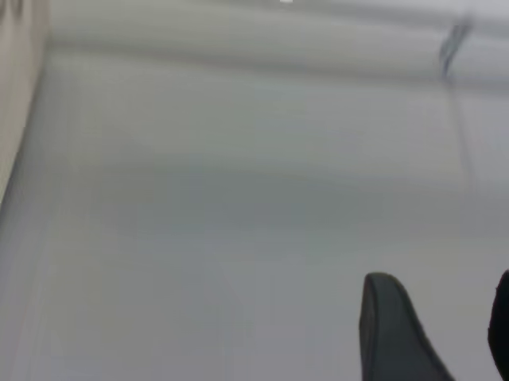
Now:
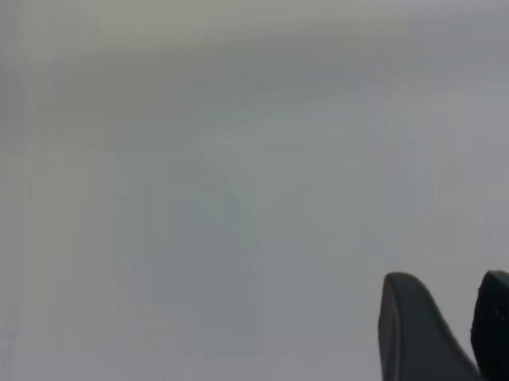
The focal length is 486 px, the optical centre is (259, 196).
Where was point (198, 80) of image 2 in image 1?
[217, 189]
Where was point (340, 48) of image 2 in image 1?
[333, 184]
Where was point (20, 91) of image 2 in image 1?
[73, 174]
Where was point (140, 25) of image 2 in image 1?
[179, 140]
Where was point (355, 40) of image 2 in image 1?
[345, 180]
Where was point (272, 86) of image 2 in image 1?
[275, 204]
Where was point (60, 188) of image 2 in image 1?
[89, 256]
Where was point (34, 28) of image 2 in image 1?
[95, 128]
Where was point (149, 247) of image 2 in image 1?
[153, 317]
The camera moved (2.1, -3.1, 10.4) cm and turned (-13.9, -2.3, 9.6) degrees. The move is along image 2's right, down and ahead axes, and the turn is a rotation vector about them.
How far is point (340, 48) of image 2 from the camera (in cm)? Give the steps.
Match in image 1: (333, 184)
Lens distortion: small
Corrected for the turn = (333, 184) rotated by (13.9, 2.3, -9.6) degrees = (343, 48)
Disparity in x = 343 - 340 = 3 px, too small to triangulate
Estimated depth ≈ 53.7 cm
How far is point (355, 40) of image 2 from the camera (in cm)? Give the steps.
Match in image 1: (345, 180)
Lens distortion: small
Corrected for the turn = (345, 180) rotated by (13.9, 2.3, -9.6) degrees = (355, 42)
Disparity in y = 42 - 40 = 2 px, too small to triangulate
Estimated depth ≈ 54.0 cm
